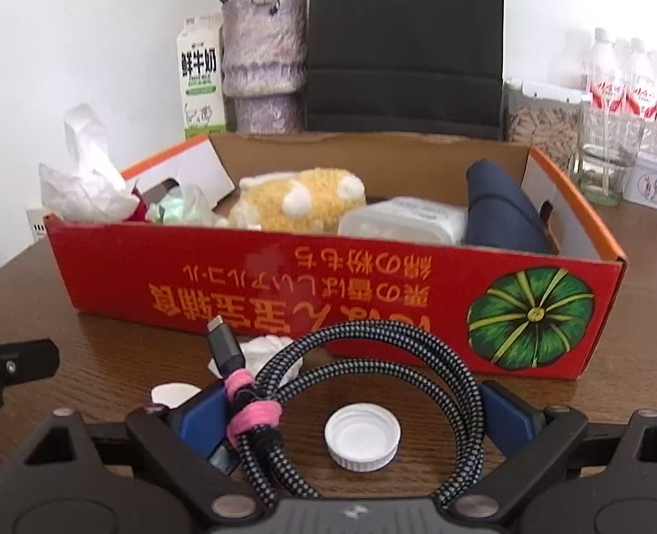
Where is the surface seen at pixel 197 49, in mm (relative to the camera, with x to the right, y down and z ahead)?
(-210, -341, 565)

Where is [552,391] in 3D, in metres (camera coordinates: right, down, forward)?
(0.112, 0.062, 0.179)

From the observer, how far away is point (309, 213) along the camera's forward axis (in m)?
0.258

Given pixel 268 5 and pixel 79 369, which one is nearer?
pixel 79 369

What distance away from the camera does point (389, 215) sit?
0.224m

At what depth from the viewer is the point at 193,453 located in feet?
0.231

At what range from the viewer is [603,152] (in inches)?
16.21

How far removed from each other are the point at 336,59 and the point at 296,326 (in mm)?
426

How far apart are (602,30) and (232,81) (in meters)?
0.542

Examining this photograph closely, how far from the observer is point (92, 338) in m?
0.236

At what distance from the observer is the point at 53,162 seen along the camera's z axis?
911 mm

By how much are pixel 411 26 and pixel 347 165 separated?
23.1cm

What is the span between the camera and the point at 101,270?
228mm

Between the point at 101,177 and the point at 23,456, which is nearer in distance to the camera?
the point at 23,456

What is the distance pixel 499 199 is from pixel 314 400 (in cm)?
15.2

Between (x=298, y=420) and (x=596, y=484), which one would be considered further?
(x=298, y=420)

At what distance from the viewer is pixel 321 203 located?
0.267 meters
